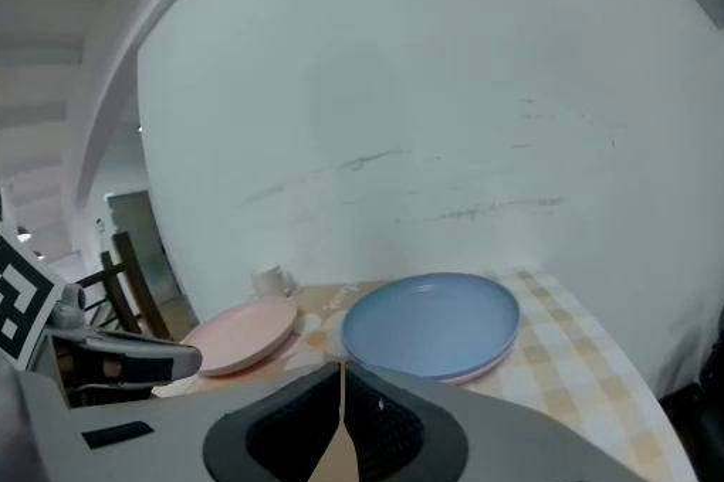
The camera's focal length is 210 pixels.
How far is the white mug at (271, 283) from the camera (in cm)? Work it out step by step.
Real span ≈ 9.2 cm
Endpoints: (254, 289), (287, 278)
Span in pixels = √((287 − 254)² + (289 − 278)²) = 35 px
Depth = focal length × real span ÷ span in pixels = 210 × 9.2 ÷ 35 = 55.2 cm
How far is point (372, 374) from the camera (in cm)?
9.0
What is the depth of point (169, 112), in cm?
61.8
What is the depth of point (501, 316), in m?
0.248
